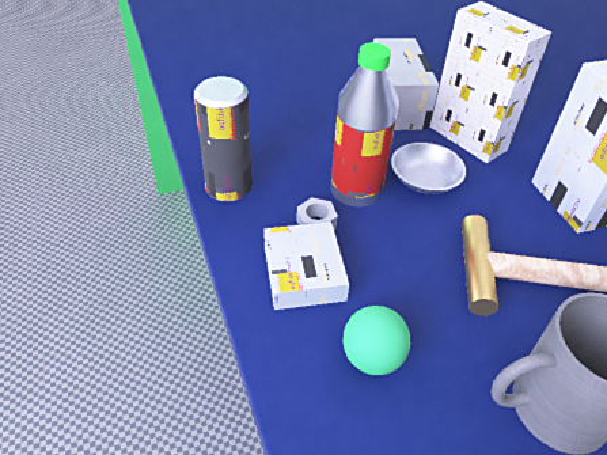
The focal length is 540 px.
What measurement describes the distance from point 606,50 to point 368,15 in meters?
0.415

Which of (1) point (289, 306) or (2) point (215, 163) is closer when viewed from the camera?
(1) point (289, 306)

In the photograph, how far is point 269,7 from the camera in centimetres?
96.1

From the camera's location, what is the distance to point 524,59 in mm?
567

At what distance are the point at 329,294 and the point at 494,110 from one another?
309 millimetres

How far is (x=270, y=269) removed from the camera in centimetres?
51.0

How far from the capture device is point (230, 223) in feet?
1.923

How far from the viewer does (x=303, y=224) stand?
0.566 m

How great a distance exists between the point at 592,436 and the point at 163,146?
1.386m

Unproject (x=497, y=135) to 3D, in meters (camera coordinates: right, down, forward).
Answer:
(0.236, -0.112, 0.641)

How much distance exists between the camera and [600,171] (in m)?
0.541

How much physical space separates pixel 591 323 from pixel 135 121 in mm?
1808

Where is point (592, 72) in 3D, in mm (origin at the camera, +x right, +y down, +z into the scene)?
(290, -155, 523)

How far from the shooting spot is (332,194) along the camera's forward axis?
2.043ft

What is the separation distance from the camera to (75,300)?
1.415 metres
